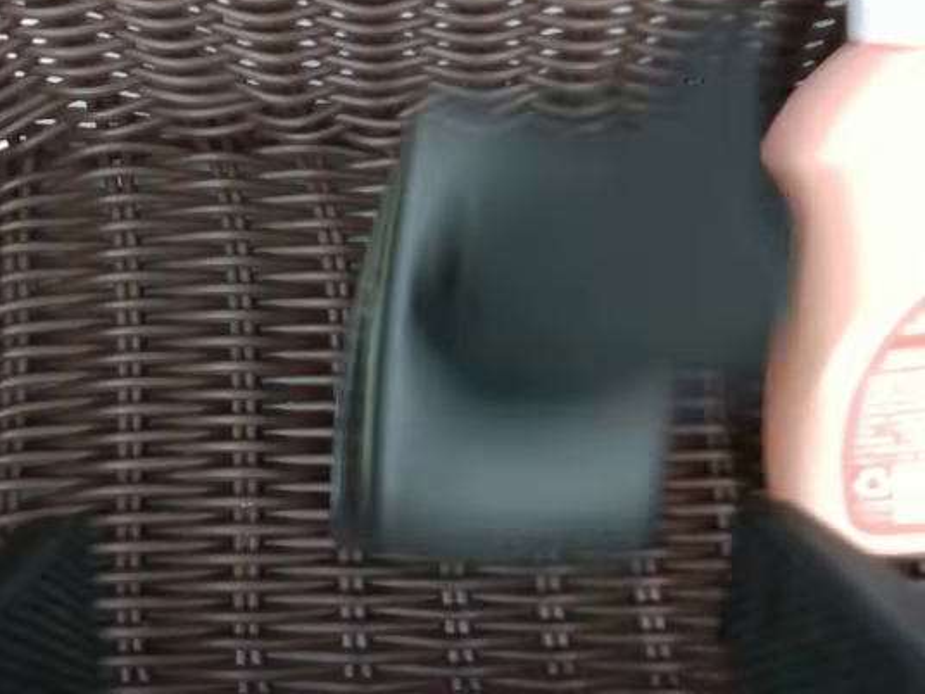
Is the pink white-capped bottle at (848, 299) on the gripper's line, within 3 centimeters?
nope
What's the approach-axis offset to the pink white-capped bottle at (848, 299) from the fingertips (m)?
0.052 meters
